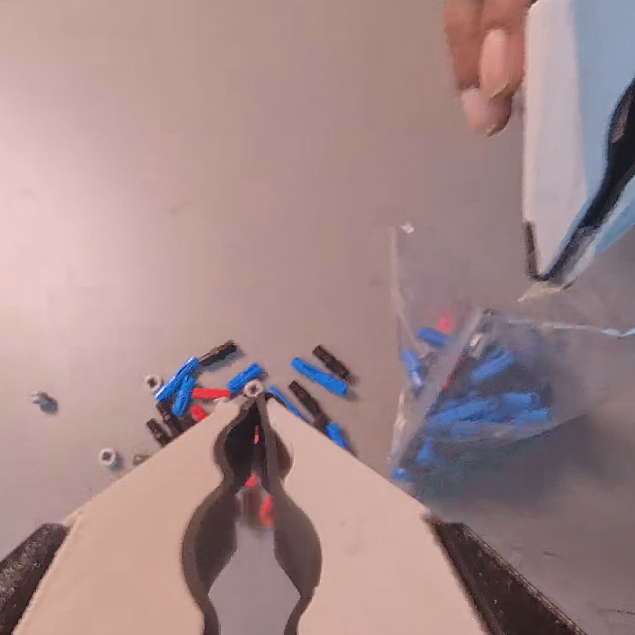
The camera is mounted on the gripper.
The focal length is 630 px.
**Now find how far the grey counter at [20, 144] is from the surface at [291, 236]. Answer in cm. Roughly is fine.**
Straight line: 14 centimeters.

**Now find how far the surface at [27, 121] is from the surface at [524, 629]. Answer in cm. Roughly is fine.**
Straight line: 32 centimeters.

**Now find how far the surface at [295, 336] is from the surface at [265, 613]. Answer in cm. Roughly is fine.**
Straight line: 11 centimeters.

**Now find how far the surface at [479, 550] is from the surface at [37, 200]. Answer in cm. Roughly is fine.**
Straight line: 27 centimeters.

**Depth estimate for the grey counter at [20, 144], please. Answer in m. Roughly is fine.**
0.31 meters.

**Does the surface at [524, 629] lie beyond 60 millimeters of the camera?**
Yes

